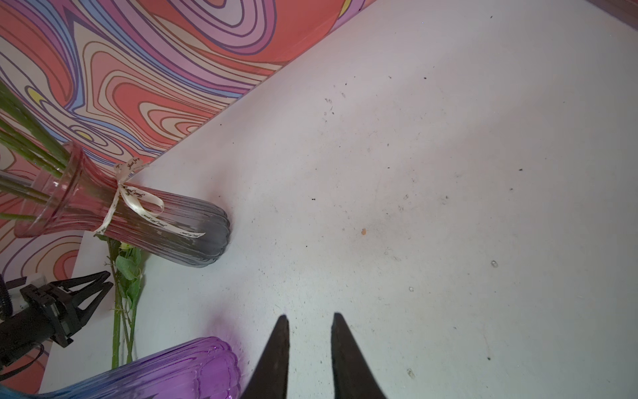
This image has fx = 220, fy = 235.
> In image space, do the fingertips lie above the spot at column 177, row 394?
yes
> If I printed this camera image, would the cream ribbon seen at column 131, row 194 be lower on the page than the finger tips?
no
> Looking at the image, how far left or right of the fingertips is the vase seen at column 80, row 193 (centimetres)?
left by 22.0 centimetres
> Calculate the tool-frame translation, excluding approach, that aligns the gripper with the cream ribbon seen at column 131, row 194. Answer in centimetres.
left by 19.9 centimetres, then down by 2.5 centimetres
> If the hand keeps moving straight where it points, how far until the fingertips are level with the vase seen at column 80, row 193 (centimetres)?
14.0 centimetres
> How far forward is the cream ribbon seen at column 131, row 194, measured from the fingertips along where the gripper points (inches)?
6.9 inches
